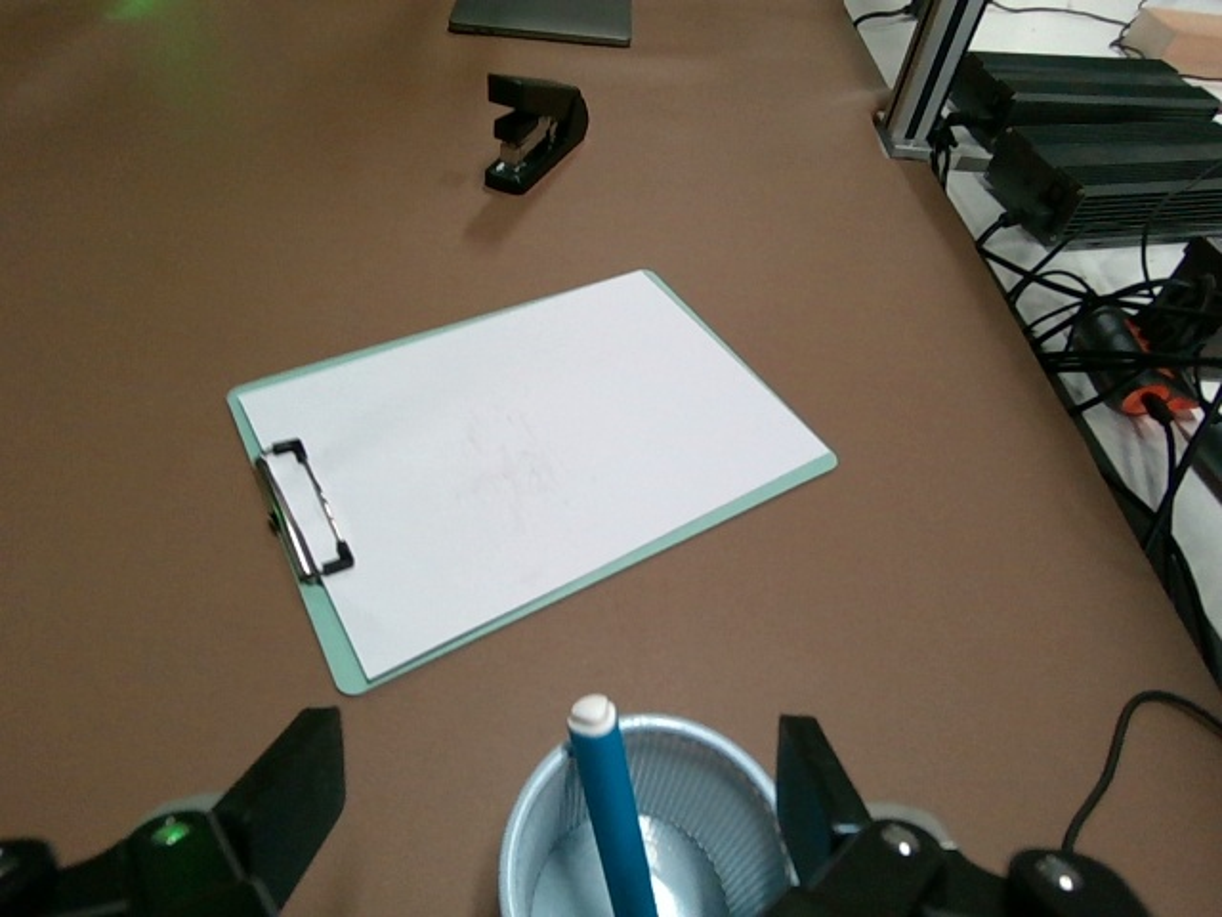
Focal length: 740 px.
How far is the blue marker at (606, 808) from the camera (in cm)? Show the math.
Actual size ≈ 1.5 cm
Endpoints: (589, 812), (636, 803)
Size in pixels = sqrt((636 - 589)^2 + (812 - 803)^2) = 48 px
Distance from the camera = focal length * actual size / size in pixels = 740 * 1.5 / 48 = 23.1 cm
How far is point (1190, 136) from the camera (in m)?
0.710
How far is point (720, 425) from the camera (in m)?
0.466
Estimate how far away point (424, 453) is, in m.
0.428
